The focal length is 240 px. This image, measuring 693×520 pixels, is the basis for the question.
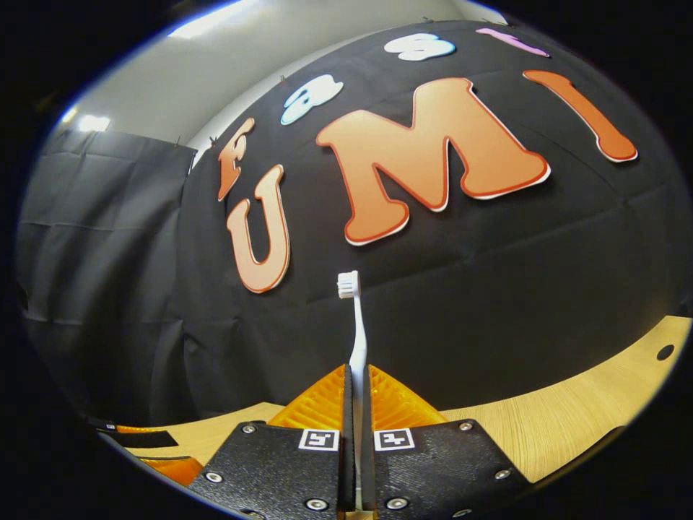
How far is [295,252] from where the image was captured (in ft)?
1.546

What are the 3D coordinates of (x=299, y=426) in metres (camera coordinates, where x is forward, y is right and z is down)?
(0.071, -0.021, 0.079)

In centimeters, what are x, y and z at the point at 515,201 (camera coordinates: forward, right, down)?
(24.7, 23.3, -9.5)

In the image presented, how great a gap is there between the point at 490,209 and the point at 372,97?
1.182 ft

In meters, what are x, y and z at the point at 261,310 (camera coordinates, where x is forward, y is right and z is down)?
(0.543, -0.215, 0.142)

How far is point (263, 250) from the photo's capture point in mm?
537

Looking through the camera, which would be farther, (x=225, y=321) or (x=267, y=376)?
(x=225, y=321)

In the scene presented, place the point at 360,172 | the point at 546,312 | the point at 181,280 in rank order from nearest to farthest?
the point at 546,312 < the point at 360,172 < the point at 181,280

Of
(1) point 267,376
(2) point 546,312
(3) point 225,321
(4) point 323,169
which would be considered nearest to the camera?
(2) point 546,312

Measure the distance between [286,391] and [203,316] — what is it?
409 mm

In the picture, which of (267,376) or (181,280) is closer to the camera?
(267,376)

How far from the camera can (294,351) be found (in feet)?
1.559

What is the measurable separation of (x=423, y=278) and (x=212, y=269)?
0.658m

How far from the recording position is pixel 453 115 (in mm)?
279

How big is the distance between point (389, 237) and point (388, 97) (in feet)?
1.096

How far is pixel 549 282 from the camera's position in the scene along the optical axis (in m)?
0.225

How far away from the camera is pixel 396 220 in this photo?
34.5 cm

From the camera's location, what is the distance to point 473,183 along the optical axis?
0.276 m

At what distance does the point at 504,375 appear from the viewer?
0.830ft

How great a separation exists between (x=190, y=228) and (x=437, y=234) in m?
0.860

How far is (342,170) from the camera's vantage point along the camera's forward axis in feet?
1.295

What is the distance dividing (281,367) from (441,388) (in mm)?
382

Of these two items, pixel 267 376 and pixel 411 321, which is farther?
pixel 267 376
